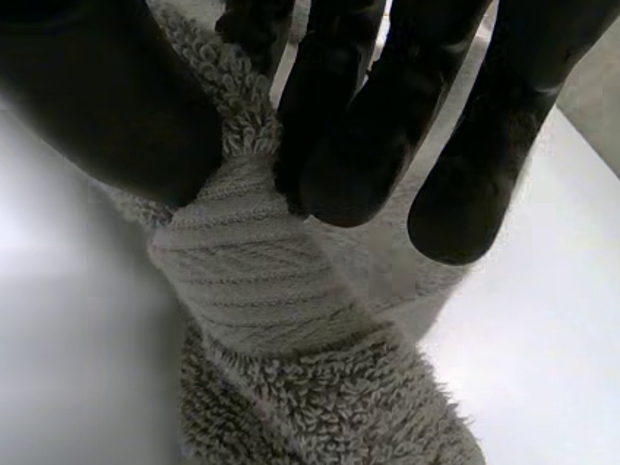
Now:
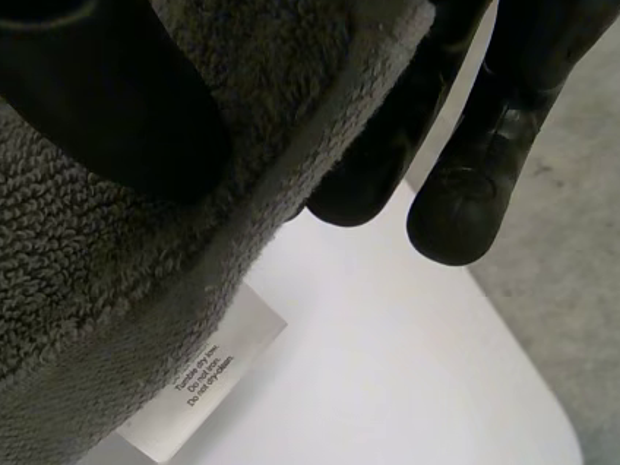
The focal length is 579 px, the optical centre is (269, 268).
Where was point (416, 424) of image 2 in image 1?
out of view
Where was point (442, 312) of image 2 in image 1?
out of view
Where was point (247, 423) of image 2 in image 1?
out of view
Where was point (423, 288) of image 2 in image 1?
out of view
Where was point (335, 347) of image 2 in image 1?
out of view
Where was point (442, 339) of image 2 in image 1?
out of view
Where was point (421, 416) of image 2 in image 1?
out of view
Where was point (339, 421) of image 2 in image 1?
out of view
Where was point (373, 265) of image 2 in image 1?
out of view
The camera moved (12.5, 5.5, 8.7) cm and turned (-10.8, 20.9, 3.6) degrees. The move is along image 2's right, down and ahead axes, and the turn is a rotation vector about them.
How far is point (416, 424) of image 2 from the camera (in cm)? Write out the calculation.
Match in image 1: out of view, so can't triangulate
Depth ≈ 33.1 cm
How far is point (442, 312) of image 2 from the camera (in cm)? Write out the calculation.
Match in image 1: out of view, so can't triangulate
Depth ≈ 46.0 cm
